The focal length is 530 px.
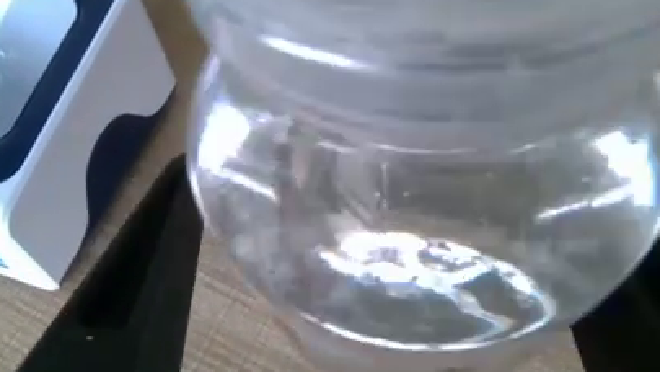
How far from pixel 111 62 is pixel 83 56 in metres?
0.01

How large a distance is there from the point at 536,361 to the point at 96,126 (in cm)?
19.0

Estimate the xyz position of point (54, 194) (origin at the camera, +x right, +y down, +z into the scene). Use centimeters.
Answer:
(-9.7, 0.3, 18.5)

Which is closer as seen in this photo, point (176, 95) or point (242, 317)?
point (242, 317)

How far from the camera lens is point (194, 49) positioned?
27.0cm

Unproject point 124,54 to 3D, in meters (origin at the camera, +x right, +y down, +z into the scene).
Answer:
(-0.079, -0.051, 0.205)

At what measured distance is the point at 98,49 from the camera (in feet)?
0.62

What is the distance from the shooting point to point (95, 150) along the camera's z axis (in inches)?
7.94

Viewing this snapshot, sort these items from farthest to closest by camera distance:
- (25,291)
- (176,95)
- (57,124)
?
(176,95), (25,291), (57,124)

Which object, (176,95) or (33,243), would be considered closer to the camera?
(33,243)

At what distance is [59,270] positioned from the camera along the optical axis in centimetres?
20.1

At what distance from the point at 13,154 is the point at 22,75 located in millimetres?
34

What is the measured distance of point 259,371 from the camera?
20.1 centimetres

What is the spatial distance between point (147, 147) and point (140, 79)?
3.5 cm

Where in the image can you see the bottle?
(429, 224)

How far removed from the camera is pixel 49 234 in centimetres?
18.9

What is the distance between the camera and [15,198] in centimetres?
16.8

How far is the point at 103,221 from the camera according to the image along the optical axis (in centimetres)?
22.6
